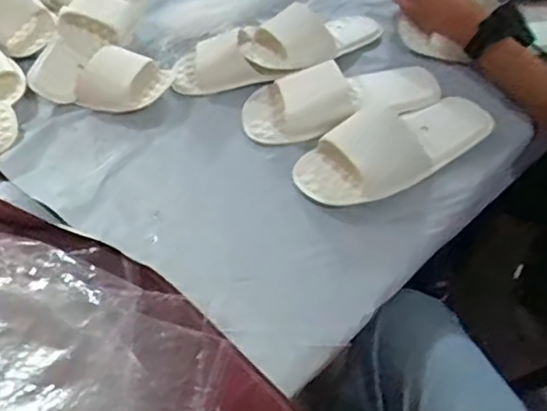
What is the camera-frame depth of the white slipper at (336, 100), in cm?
80.7
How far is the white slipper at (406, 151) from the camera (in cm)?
74.4
